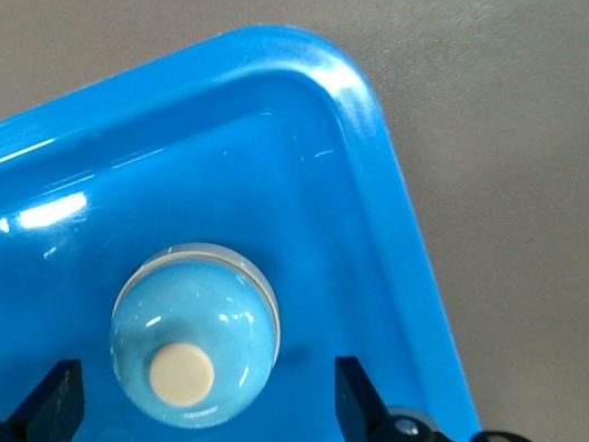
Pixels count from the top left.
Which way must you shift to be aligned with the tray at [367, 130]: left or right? Right
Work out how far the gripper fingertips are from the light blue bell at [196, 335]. 3.9cm
